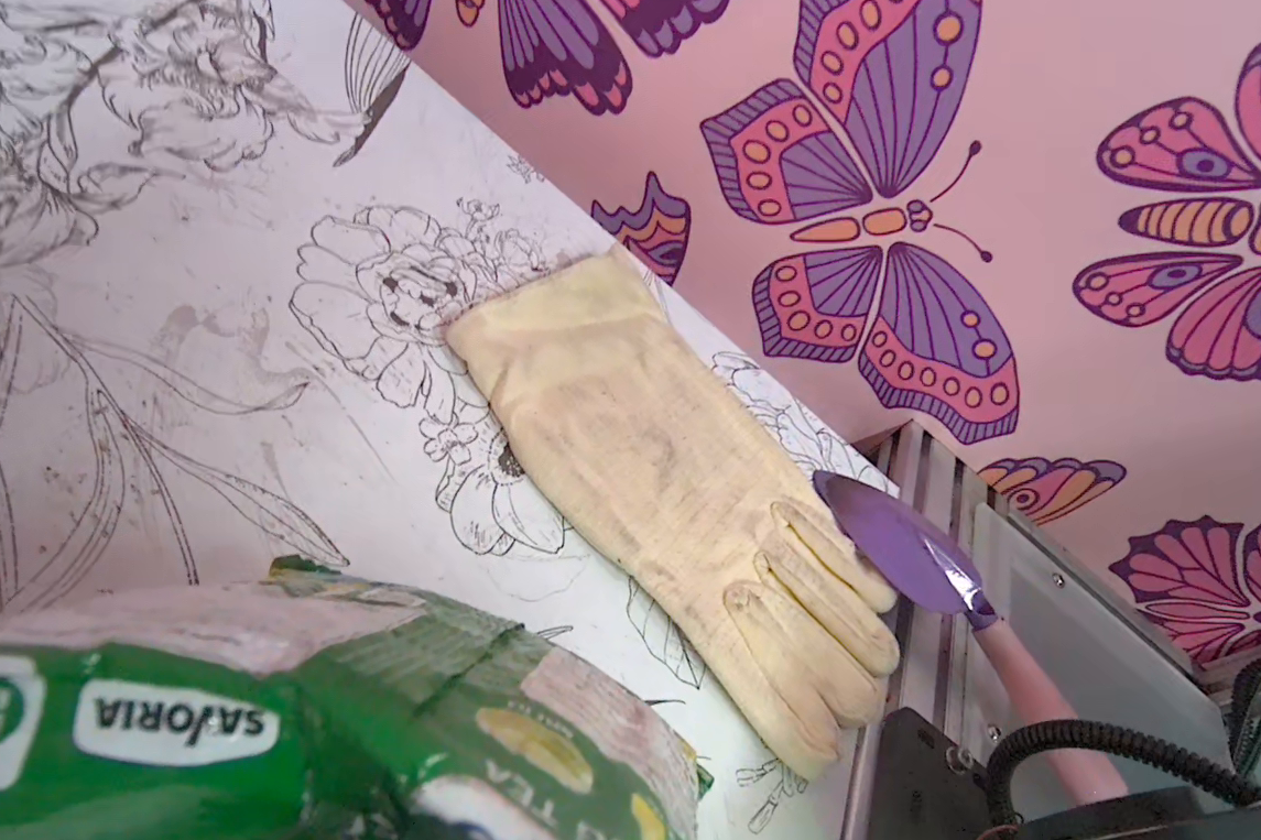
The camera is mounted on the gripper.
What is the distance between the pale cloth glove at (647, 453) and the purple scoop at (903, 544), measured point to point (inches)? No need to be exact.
Approximately 6 inches.
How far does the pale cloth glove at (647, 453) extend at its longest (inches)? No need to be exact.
Approximately 10 inches.
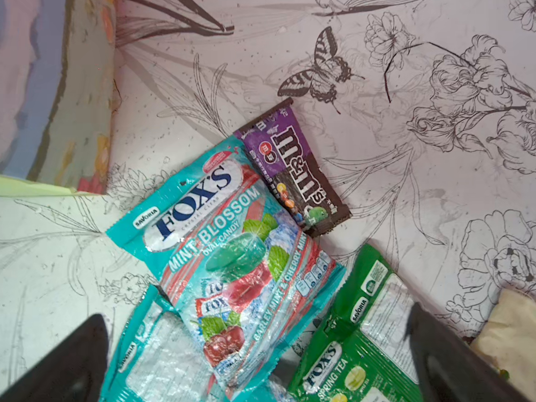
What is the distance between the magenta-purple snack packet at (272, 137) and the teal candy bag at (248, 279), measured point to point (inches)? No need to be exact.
Approximately 5 inches.
